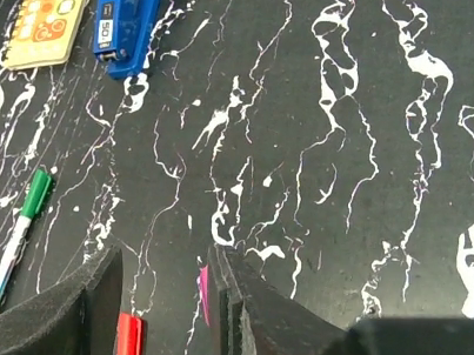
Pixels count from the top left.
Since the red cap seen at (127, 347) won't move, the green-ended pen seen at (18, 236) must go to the right in the image to meet it.
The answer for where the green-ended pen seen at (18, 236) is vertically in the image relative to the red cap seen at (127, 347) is up.
